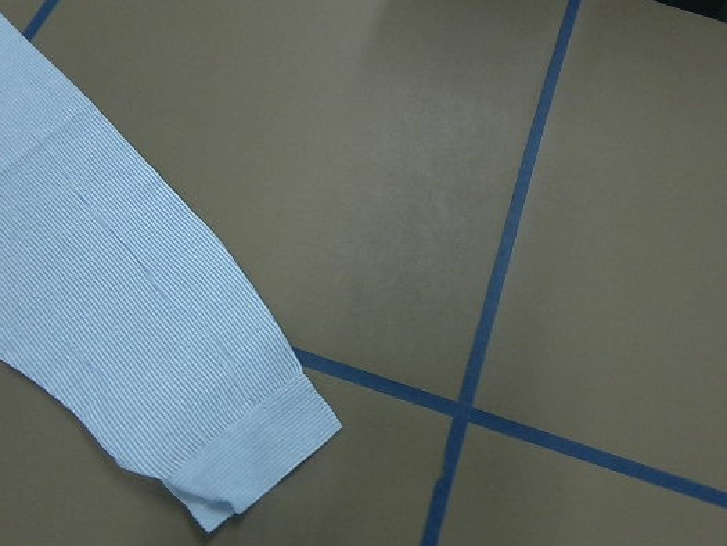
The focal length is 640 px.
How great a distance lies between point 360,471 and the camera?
39.4cm

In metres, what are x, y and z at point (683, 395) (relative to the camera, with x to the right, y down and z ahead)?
(0.213, 0.082, 0.429)

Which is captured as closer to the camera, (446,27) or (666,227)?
(666,227)

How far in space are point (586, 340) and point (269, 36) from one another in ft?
1.10

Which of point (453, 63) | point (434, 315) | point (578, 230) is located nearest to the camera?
point (434, 315)

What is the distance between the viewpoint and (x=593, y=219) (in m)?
0.47

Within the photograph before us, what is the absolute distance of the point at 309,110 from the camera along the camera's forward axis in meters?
0.49

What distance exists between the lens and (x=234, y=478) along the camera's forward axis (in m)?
0.38

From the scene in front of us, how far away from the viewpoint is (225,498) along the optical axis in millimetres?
372

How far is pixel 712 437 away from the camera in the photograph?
0.42 meters

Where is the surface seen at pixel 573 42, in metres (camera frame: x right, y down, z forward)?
(0.174, -0.191, 0.536)

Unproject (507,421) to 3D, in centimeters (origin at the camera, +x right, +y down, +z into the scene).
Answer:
(9.3, 9.6, 41.2)

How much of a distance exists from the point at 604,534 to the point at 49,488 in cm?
33.6

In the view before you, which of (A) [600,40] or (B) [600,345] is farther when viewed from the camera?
(A) [600,40]

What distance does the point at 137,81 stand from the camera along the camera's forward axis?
48.7 cm

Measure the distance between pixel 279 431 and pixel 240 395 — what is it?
34mm

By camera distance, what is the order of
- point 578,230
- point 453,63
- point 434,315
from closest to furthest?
1. point 434,315
2. point 578,230
3. point 453,63

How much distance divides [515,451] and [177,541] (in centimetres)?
21.3

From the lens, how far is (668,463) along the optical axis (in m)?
0.41

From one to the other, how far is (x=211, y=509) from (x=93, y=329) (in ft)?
0.46

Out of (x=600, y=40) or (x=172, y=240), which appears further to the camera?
(x=600, y=40)

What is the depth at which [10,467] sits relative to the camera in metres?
0.38

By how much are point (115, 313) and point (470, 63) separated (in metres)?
0.33
